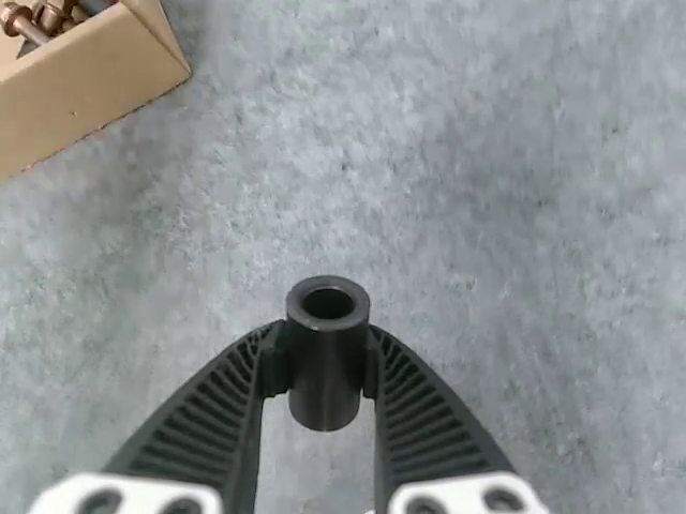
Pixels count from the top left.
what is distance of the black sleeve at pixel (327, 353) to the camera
11.3 centimeters
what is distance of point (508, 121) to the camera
26.8 centimeters
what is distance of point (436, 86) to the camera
27.6 centimeters
